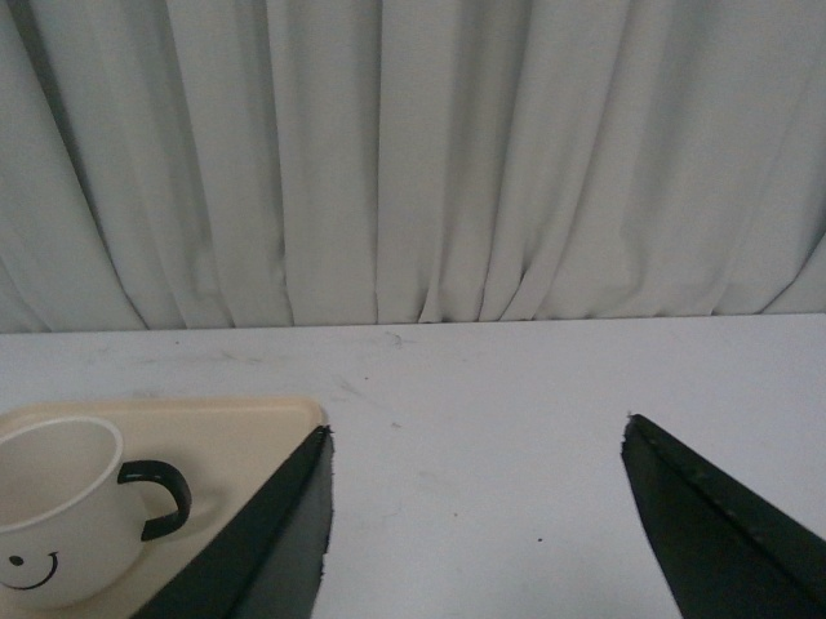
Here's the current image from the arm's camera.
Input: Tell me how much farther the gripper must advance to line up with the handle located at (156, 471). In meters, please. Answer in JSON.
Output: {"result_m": 0.151}
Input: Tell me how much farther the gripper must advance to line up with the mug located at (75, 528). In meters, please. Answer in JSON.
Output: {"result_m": 0.113}
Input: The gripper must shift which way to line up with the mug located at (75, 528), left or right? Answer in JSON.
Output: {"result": "left"}
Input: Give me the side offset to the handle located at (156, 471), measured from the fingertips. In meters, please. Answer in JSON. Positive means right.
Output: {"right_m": -0.169}
